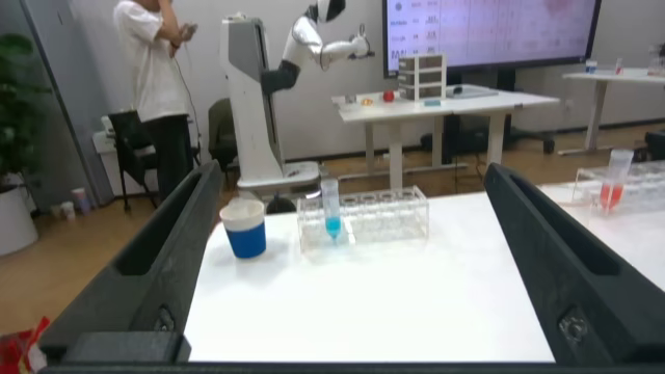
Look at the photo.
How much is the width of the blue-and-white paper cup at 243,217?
2.5 inches
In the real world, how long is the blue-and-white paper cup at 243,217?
4.2 inches
